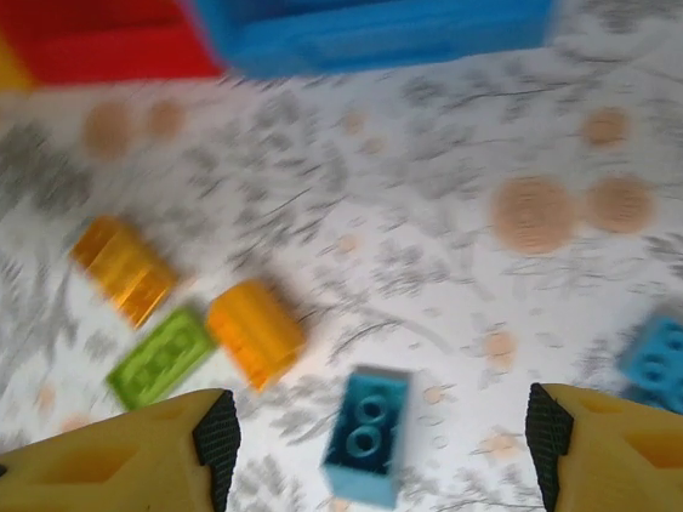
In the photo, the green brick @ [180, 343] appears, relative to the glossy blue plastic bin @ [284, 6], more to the left.
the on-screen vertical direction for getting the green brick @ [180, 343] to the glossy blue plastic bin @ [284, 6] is up
